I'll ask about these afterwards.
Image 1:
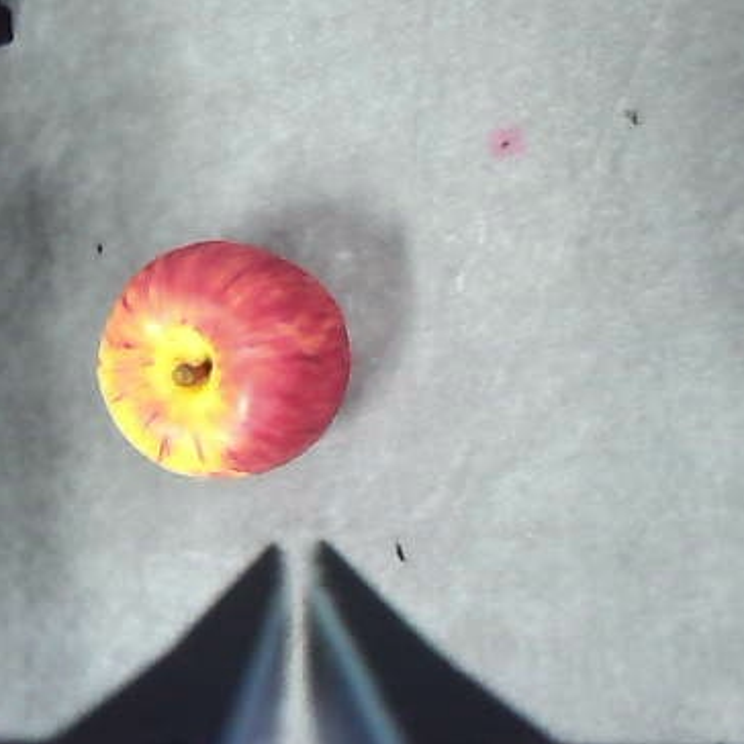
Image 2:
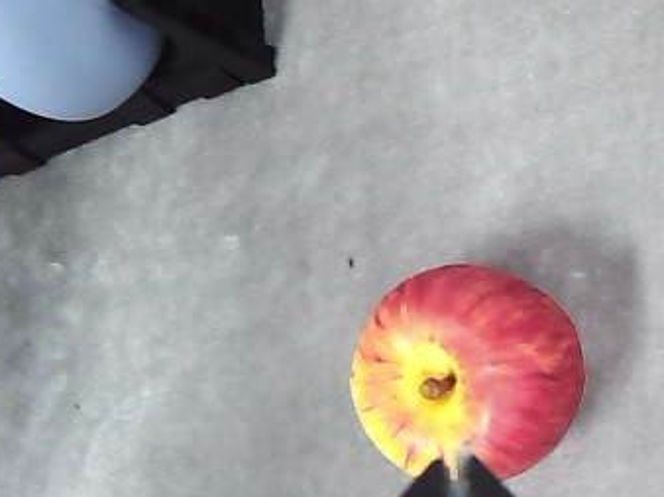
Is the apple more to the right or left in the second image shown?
right

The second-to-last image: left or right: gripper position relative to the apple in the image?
right

